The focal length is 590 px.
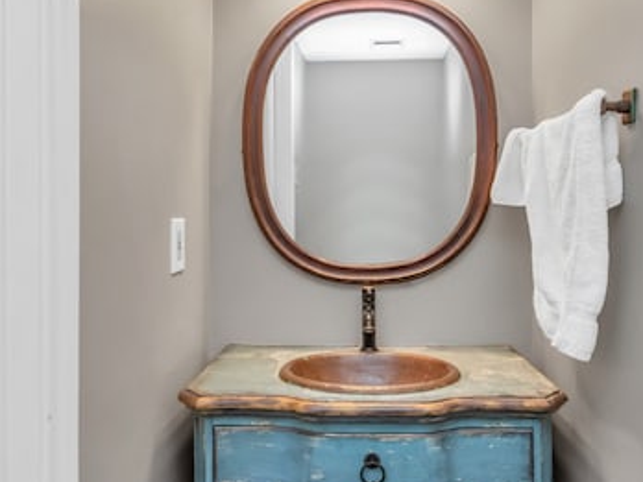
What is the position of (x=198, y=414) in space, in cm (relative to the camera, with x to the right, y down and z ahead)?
(-26, 37, 128)

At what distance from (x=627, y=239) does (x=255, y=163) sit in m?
1.02

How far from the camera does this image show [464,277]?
5.61 ft

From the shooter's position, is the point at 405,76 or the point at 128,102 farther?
the point at 405,76

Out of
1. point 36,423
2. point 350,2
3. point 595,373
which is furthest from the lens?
point 350,2

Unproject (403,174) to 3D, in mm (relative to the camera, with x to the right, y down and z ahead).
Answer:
(244, -197, 1714)

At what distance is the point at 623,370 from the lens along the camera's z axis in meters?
1.10

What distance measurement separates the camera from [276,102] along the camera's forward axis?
1.73 meters

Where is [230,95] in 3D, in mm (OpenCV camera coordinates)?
(-269, -433, 1731)

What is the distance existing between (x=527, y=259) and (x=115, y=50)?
1.22 meters

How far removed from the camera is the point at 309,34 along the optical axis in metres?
1.70

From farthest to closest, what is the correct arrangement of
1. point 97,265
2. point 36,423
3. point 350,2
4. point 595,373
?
point 350,2 → point 595,373 → point 97,265 → point 36,423

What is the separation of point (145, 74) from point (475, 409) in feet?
3.16

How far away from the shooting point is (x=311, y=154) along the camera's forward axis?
68.1 inches

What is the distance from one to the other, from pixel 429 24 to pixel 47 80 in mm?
1215

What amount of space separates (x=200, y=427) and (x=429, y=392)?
503 millimetres

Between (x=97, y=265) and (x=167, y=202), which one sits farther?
(x=167, y=202)

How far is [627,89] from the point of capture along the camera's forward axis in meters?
1.07

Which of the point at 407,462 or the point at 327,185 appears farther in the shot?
the point at 327,185

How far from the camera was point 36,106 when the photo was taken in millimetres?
749

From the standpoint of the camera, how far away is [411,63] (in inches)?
66.7

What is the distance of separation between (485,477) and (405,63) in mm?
1118

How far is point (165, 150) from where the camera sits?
1294mm
